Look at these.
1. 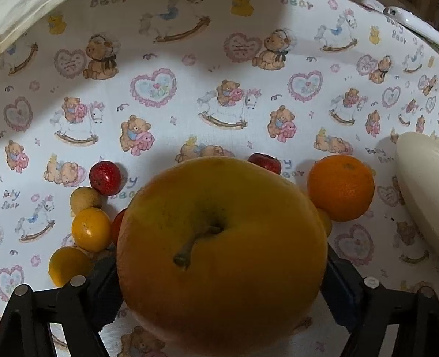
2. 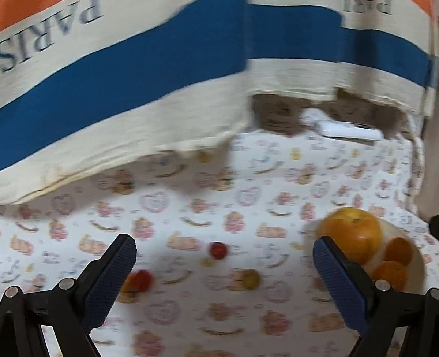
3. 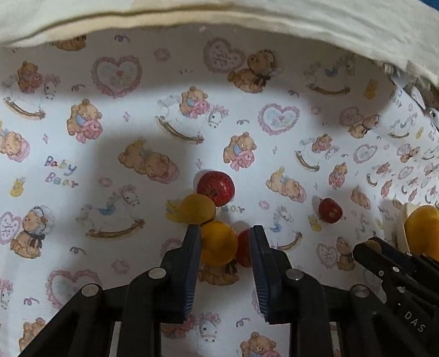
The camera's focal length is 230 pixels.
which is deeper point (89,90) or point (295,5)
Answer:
Point (89,90).
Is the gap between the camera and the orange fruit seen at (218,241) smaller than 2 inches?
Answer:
No.
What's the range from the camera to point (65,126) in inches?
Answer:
5.5 inches.
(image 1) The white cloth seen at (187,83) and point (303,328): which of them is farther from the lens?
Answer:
The white cloth seen at (187,83).
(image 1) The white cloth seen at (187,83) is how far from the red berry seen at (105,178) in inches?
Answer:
3.7 inches.
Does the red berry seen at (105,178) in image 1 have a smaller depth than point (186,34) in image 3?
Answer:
No.
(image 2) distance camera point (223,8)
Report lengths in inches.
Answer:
5.1 inches.
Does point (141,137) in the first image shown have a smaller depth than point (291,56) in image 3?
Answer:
No.
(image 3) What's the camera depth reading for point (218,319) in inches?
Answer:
4.7 inches.
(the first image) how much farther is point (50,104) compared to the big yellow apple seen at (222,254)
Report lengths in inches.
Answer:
3.0 inches.
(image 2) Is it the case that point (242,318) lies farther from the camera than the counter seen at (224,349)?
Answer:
Yes.
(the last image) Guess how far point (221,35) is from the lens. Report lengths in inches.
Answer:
4.8 inches.
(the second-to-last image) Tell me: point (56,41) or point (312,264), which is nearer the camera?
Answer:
Point (56,41).
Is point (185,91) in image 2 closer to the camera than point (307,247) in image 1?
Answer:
No.
